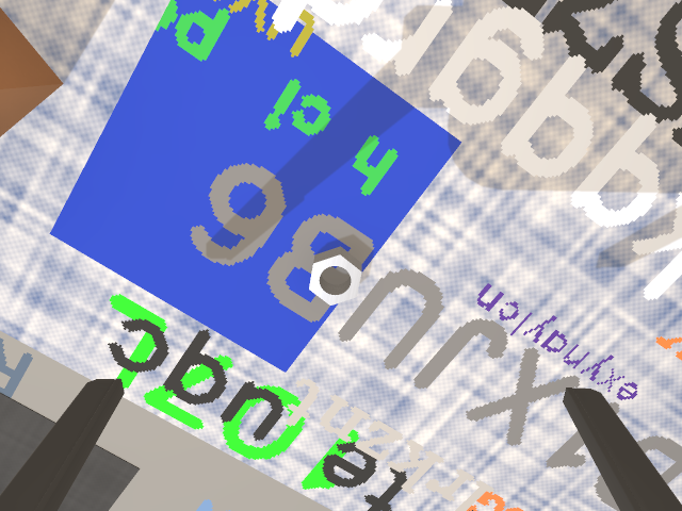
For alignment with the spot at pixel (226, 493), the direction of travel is left.
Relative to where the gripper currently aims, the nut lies 0.3 centimeters left and 0.6 centimeters up.
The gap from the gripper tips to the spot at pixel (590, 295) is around 7.7 centimeters.
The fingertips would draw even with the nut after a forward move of 3.3 centimeters.
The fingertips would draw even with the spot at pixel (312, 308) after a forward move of 3.6 centimeters.
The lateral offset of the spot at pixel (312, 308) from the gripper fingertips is 0.9 centimeters left.
